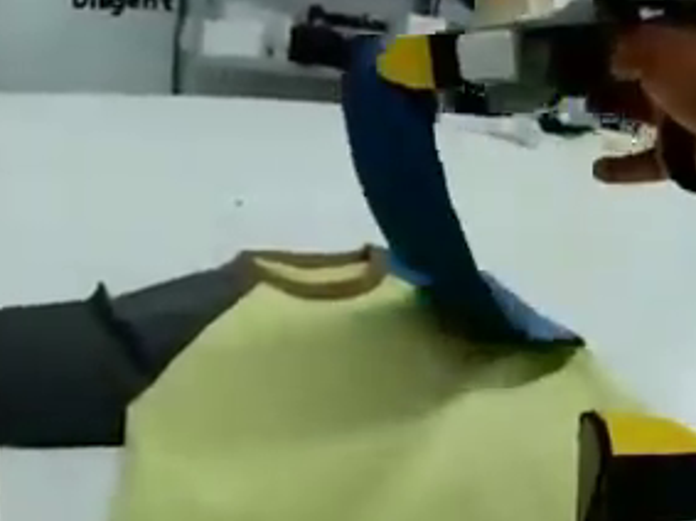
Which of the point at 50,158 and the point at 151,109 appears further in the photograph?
the point at 151,109

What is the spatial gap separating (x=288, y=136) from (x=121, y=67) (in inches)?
76.46

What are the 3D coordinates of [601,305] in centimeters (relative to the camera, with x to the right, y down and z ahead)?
(25.6, 5.2, 48.4)

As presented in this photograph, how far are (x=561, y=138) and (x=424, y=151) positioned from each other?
120.8cm

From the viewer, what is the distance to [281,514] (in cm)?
22.9

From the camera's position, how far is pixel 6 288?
336mm

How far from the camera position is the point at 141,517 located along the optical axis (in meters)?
0.206

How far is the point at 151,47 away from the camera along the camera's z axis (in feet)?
7.655

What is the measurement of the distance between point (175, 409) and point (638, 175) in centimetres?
28.4

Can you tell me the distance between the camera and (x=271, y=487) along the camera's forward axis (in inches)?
9.57

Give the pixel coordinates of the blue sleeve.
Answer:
(414, 192)

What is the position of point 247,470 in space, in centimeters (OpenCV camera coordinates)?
(-4.9, 10.9, 25.0)

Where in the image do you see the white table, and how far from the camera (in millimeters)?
(33, 192), 489 millimeters

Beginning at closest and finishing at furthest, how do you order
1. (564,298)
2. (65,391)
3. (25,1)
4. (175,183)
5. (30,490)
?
(30,490) → (65,391) → (564,298) → (175,183) → (25,1)

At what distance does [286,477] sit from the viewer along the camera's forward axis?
0.825 feet

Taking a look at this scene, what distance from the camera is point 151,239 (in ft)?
1.484

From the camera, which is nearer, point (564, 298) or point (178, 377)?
point (178, 377)

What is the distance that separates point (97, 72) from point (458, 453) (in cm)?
260.0

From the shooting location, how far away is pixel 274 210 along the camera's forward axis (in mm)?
561
